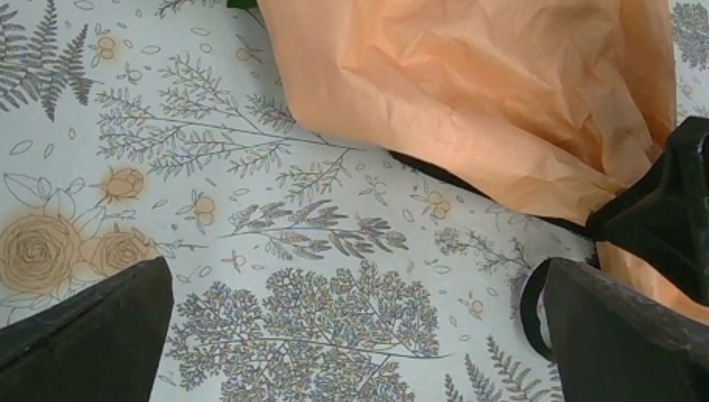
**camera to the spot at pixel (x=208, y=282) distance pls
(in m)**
Roughly 0.368 metres.

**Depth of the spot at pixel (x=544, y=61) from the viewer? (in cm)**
I'd say 38.7 centimetres.

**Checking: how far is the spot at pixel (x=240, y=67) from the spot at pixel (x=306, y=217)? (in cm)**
10.0 centimetres

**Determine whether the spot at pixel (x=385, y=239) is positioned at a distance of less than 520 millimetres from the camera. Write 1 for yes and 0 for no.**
1

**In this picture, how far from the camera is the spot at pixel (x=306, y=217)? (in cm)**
Close to 39.4 centimetres.

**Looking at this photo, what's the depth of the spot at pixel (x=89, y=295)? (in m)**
About 0.117 metres.

